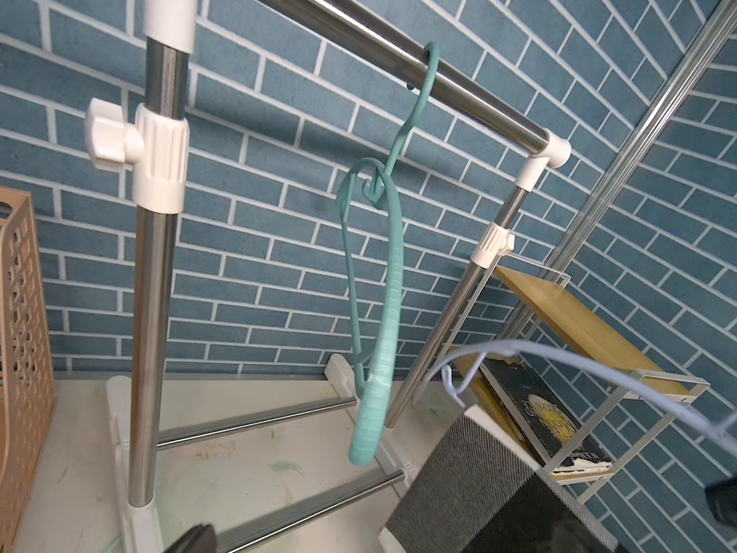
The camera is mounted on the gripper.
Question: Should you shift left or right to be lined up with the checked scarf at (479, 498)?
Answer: right

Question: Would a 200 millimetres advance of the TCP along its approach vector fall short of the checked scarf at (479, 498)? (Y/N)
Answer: N

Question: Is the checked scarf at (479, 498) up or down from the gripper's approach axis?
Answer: down

